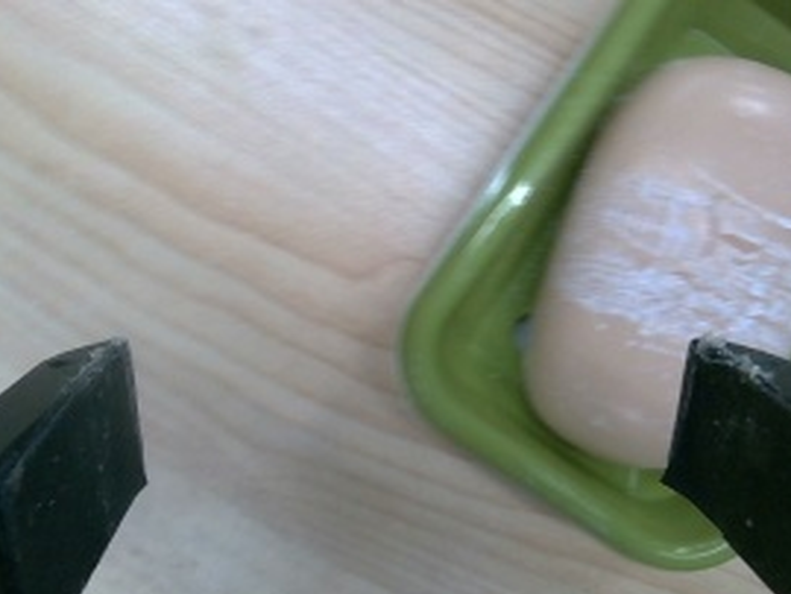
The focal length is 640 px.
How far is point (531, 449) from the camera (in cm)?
13.2
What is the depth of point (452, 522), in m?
0.170
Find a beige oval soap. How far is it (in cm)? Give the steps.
Location: (698, 244)
Opposite edges: (618, 460), (763, 64)
Span in the image = √((763 - 618)² + (460 - 64)²) = 422 px
Actual span ≈ 8.7 cm
Distance = focal length · actual span / span in the image = 640 · 8.7 / 422 = 13.2 cm
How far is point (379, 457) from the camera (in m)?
0.169
